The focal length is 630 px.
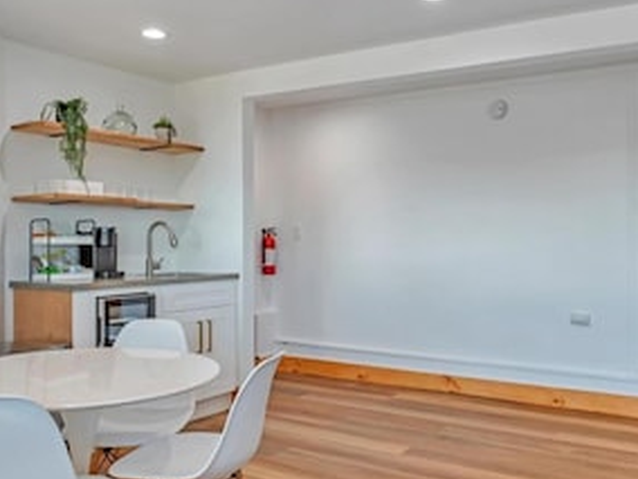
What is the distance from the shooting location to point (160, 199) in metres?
4.91

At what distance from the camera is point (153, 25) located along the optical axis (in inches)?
154

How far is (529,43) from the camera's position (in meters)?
3.72

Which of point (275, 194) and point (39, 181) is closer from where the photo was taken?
point (39, 181)

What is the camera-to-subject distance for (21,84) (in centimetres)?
430

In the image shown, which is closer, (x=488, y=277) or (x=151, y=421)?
(x=151, y=421)

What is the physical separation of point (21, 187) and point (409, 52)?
2.69 m

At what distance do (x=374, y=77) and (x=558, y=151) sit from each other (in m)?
1.43

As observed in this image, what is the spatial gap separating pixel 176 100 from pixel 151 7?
182cm

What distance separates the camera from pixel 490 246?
4668mm

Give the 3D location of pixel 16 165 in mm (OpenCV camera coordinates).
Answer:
(-1899, -488, 4269)

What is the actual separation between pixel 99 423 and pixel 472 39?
119 inches

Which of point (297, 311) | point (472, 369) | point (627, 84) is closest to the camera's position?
point (627, 84)

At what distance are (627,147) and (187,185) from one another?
3.41 m

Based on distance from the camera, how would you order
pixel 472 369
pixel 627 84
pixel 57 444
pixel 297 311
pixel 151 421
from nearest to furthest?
pixel 57 444 < pixel 151 421 < pixel 627 84 < pixel 472 369 < pixel 297 311

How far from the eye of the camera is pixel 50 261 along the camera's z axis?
4376mm

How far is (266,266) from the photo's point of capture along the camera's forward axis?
18.8ft

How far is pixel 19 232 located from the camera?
14.1ft

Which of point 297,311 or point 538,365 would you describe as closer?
point 538,365

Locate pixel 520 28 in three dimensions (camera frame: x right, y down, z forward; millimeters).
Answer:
(1265, -1321, 3747)

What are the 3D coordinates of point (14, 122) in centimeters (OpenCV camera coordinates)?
(-191, -76, 425)

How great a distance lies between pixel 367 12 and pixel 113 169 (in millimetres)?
2390

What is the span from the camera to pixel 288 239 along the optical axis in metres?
5.79
